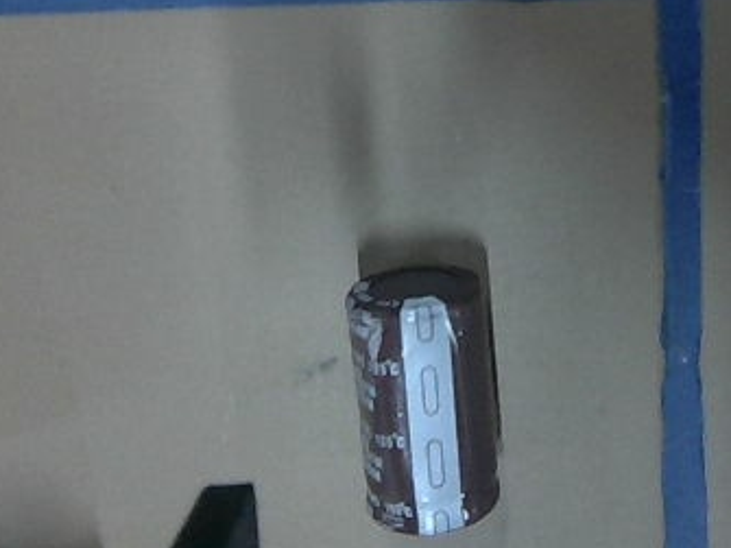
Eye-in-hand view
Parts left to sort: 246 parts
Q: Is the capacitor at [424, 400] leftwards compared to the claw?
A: Yes.
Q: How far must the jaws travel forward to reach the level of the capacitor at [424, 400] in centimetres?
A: 4.8
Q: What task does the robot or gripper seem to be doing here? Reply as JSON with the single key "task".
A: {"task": "possibly reaching for an item to pick up"}
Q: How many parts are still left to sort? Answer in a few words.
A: 246 parts
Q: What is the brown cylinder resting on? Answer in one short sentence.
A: The brown cylinder is lying on a tan, cardboard-like surface.
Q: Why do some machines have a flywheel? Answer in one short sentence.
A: A flywheel stores spinning energy and helps keep the machine's speed steady.
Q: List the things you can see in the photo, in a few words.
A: Brown capacitor, blue tape, tan surface, dark gripper tip
